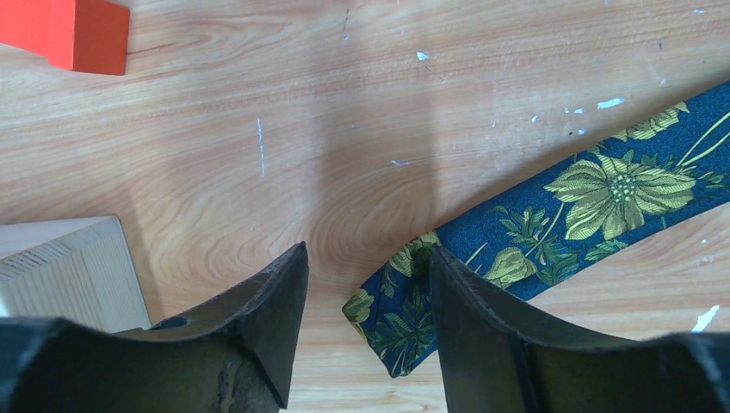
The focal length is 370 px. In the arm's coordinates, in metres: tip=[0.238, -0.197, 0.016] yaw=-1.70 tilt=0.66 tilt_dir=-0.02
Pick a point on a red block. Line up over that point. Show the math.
Red block: pixel (71, 30)
Spot straight below the gripper: (369, 247)
Error right in the picture ≈ -0.095 m
Error up in the picture ≈ 0.079 m
Picture right, in the arm's axes = (cos(yaw), sin(yaw)) = (cos(-1.70), sin(-1.70)) = (-0.129, -0.992)
Picture up, in the arm's axes = (-sin(yaw), cos(yaw)) = (0.992, -0.129)
Move = error right × picture right + error up × picture up = -0.095 × (-0.129, -0.992) + 0.079 × (0.992, -0.129) = (0.091, 0.084) m
Target = tip + move = (0.238, -0.197) + (0.091, 0.084) = (0.329, -0.113) m
Distance to move = √(0.091² + 0.084²) = 0.124 m
Already lined up (within 0.02 m)? 0.124 ≥ 0.02, so no
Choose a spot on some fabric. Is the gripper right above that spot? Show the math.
Fabric: pixel (627, 188)
Spot straight below the gripper: (369, 247)
Error right in the picture ≈ 0.093 m
Error up in the picture ≈ 0.030 m
Picture right, in the arm's axes = (cos(yaw), sin(yaw)) = (cos(-1.70), sin(-1.70)) = (-0.129, -0.992)
Picture up, in the arm's axes = (-sin(yaw), cos(yaw)) = (0.992, -0.129)
Move = error right × picture right + error up × picture up = 0.093 × (-0.129, -0.992) + 0.030 × (0.992, -0.129) = (0.018, -0.096) m
Target = tip + move = (0.238, -0.197) + (0.018, -0.096) = (0.256, -0.293) m
Distance to move = √(0.018² + (-0.096)²) = 0.098 m
Lined up (within 0.02 m)? 0.098 ≥ 0.02, so no
